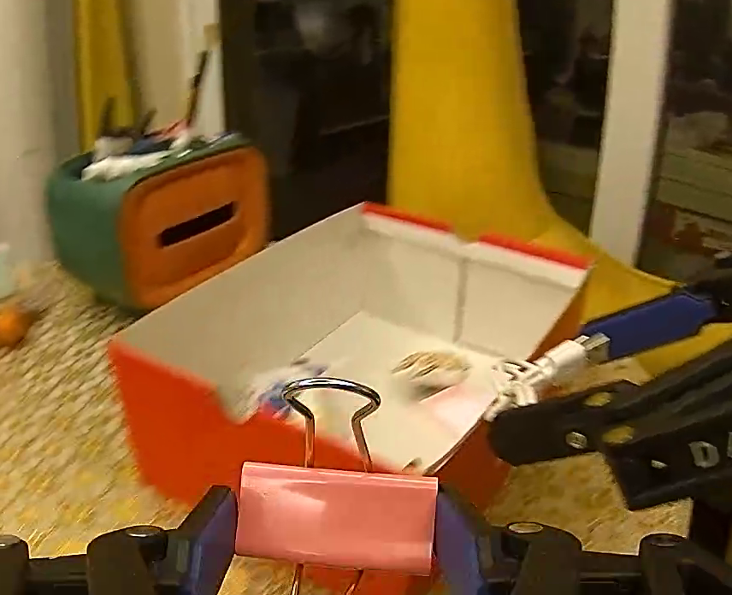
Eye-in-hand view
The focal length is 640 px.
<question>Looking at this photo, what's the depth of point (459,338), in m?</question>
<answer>0.548 meters</answer>
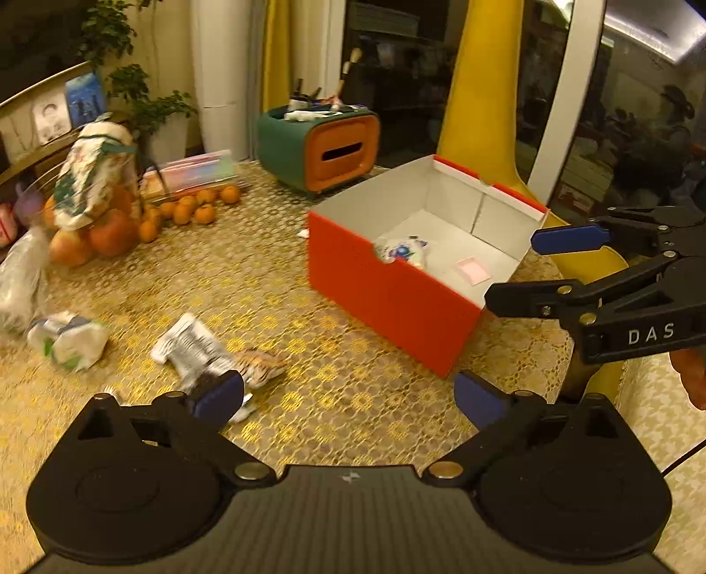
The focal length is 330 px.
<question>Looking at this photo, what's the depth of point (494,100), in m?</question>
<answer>0.523 meters</answer>
